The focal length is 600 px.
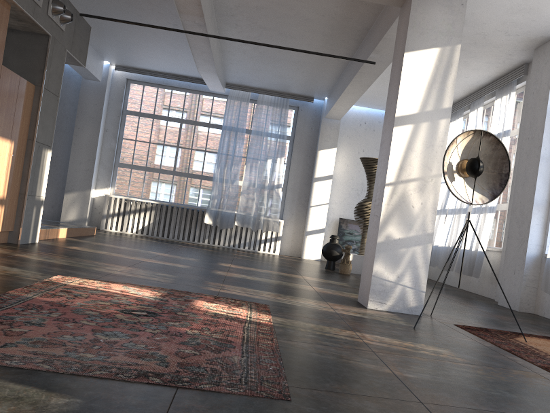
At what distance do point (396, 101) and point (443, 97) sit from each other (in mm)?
498

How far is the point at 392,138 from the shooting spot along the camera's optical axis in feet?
20.5

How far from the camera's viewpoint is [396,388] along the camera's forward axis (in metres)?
2.94

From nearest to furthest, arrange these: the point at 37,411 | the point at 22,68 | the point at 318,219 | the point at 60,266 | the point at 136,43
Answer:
the point at 37,411
the point at 60,266
the point at 22,68
the point at 136,43
the point at 318,219

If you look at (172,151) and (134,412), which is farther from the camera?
(172,151)

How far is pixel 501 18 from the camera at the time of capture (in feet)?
26.8

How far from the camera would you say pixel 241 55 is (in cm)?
1212

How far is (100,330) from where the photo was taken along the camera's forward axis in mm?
3327

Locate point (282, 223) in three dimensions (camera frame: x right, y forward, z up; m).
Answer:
(0.18, 14.73, -0.43)

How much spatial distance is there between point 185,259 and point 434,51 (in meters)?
4.92

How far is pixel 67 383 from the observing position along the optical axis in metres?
2.34

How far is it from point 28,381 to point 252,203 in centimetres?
1208

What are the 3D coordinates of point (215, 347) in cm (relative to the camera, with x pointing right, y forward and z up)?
(-32, 330, -77)

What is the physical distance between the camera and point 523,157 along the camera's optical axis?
898cm

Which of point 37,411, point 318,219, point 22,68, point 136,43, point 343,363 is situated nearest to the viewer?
point 37,411

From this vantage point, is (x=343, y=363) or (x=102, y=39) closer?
(x=343, y=363)

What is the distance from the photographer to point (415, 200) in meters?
6.23

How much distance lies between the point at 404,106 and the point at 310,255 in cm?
878

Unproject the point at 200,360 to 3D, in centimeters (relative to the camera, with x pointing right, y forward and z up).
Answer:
(-37, 297, -76)

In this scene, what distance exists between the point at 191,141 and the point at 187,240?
2.46 meters

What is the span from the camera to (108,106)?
14979mm

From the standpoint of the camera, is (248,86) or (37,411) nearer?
(37,411)

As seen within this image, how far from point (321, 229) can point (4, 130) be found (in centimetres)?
883
